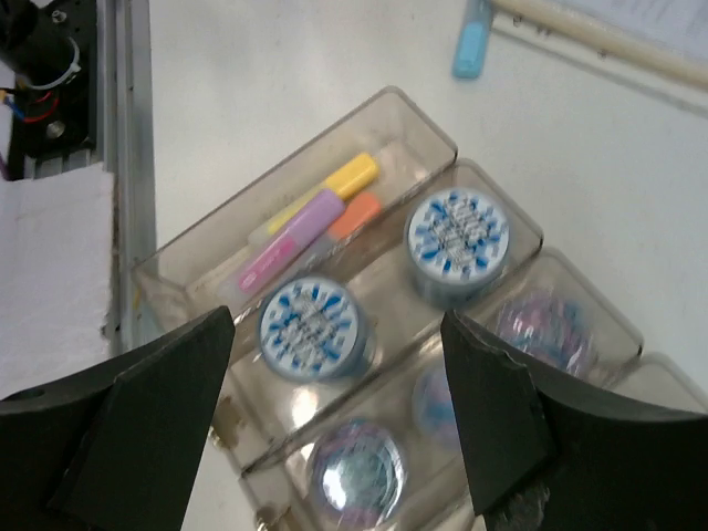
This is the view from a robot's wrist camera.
[request] what depth is the spot at pixel (652, 37) at
[cm]
[reply] 32.7
[request] How much more distant than the spot at pixel (500, 490) is the spot at pixel (138, 324), in cm?
[reply] 27.5
[request] Looking at this photo, what's the depth of the spot at pixel (687, 401), in cm?
[reply] 27.1
[request] Which one's further back, the spot at pixel (500, 502) or the spot at pixel (375, 252)?
[reply] spot at pixel (375, 252)
[request] How far does the spot at pixel (625, 24) lie from the point of view of this shot, in cm?
[reply] 33.2
